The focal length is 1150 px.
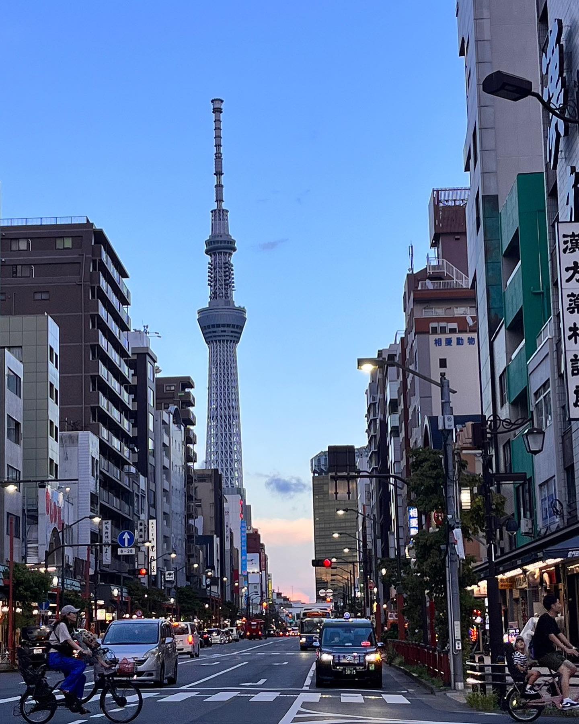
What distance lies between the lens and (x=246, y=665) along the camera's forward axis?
170ft

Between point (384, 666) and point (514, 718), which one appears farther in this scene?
point (384, 666)

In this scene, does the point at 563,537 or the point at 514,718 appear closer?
the point at 514,718

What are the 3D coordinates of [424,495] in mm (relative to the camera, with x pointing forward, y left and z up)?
(38562, -4524, -4457)

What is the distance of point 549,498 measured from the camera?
1857 inches

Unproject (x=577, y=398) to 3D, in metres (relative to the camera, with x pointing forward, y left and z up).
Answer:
(22.16, -5.53, -0.70)

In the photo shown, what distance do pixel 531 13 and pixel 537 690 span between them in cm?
5696

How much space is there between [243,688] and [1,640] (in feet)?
131

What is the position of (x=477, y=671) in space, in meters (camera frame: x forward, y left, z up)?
(25.41, -4.15, -6.82)

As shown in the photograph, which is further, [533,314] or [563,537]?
[533,314]

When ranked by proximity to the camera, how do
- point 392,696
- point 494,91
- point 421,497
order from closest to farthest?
point 494,91
point 392,696
point 421,497

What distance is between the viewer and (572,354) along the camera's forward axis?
2248 centimetres

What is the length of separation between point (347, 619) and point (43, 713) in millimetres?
18358

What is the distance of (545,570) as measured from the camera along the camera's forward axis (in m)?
46.3

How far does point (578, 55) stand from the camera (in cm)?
3650

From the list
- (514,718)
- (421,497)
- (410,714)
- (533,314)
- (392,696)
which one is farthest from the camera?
(533,314)

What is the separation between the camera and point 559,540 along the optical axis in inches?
1564

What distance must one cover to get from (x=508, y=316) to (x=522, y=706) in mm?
41195

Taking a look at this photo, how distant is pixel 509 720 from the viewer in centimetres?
2014

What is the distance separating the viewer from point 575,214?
3578 cm

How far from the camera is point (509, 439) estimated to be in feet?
195

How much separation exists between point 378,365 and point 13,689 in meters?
13.5

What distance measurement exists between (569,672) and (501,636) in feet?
27.0
